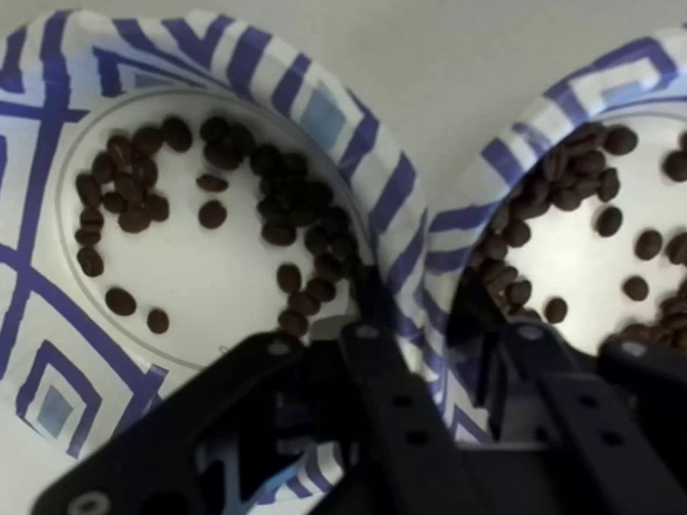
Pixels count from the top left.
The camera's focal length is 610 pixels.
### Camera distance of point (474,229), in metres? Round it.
0.14 metres or so.

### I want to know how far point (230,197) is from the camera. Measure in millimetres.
It's 188 millimetres away.

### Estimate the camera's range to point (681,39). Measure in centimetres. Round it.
Point (681,39) sits about 14 centimetres away.

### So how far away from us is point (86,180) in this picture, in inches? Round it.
I'd estimate 7 inches.

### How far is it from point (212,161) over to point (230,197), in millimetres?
roughly 13 millimetres

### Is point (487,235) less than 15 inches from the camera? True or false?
true

